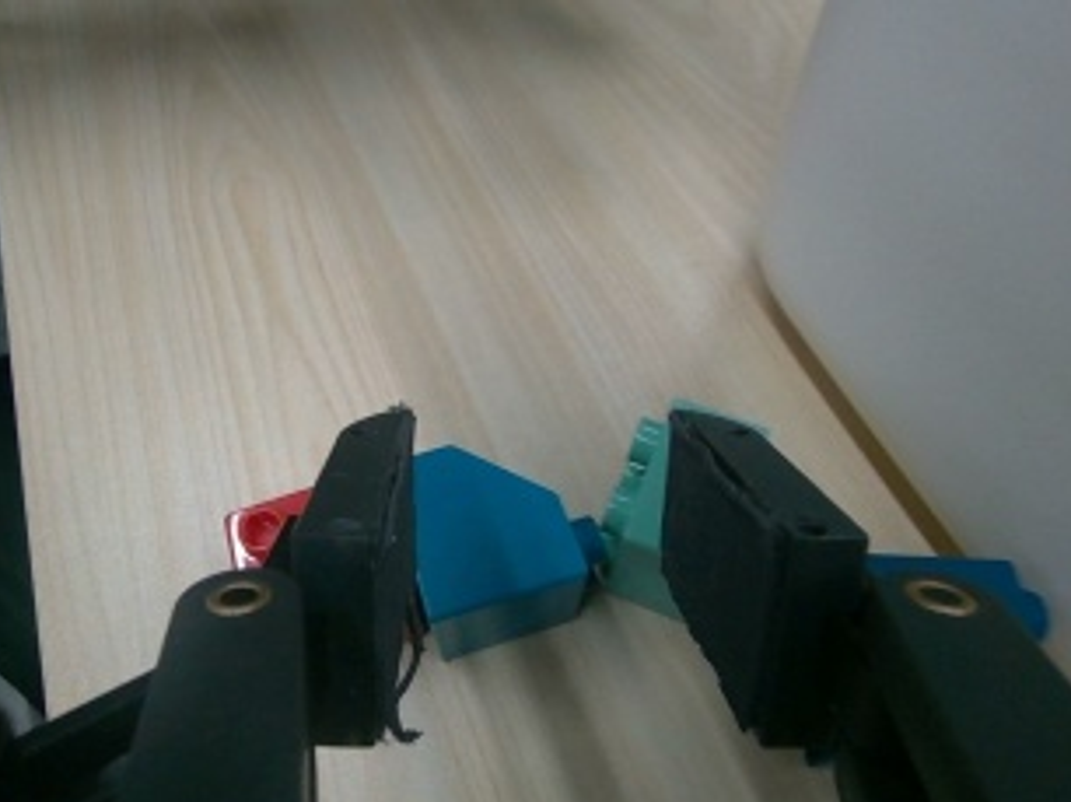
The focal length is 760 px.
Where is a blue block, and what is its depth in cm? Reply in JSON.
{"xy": [505, 569], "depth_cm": 13.1}
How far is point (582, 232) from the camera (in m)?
0.21
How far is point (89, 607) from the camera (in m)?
0.16
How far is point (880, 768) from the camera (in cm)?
6.7
